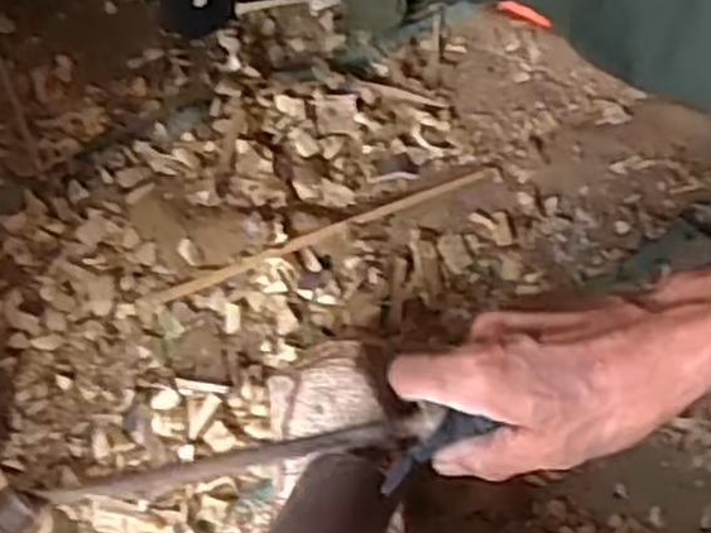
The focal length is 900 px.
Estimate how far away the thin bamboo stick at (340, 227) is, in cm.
61.6
